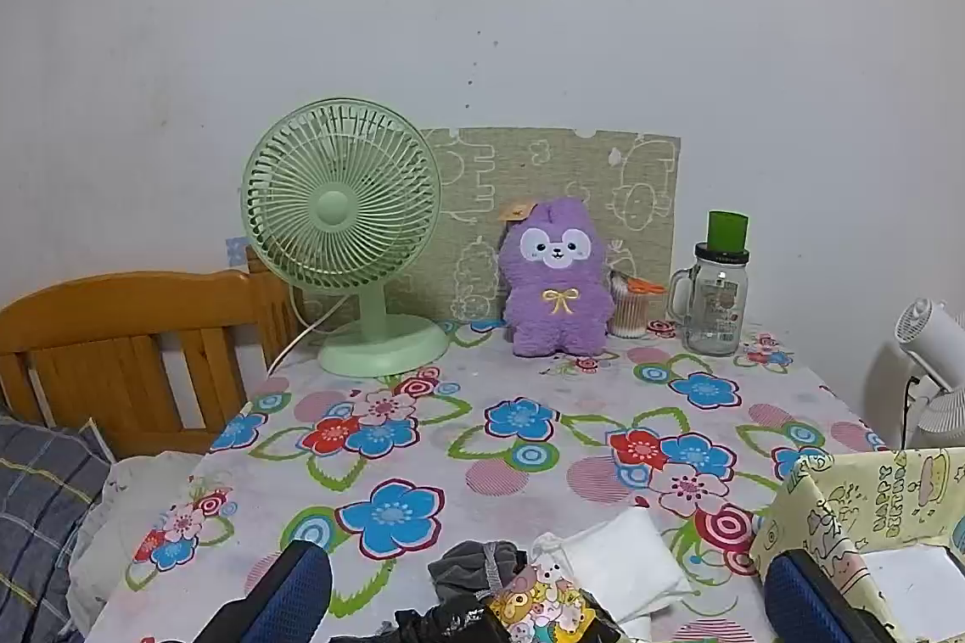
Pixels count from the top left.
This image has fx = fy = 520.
Operator: Real-world size check: is the purple plush toy or the yellow cartoon tissue pack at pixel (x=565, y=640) larger?
Robot: The purple plush toy.
Operator: Where the purple plush toy at pixel (x=551, y=256) currently is, that's where the yellow cartoon tissue pack at pixel (x=565, y=640) should go; what's the move in the camera's left/right, up/down and forward/back directions?
Robot: Left: 0.3 centimeters; up: 30.2 centimeters; forward: 38.8 centimeters.
